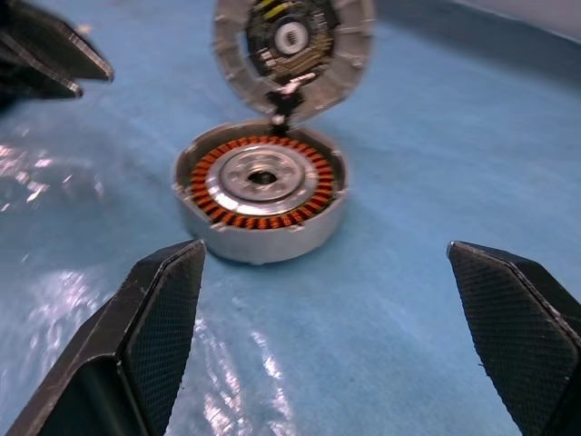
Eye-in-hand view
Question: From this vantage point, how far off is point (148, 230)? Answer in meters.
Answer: 0.182

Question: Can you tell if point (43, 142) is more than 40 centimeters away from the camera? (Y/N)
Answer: N

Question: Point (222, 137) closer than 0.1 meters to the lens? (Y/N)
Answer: N

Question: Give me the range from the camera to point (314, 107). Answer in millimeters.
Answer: 208

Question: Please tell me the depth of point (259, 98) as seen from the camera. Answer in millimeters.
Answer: 205

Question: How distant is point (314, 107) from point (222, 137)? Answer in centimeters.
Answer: 5.6

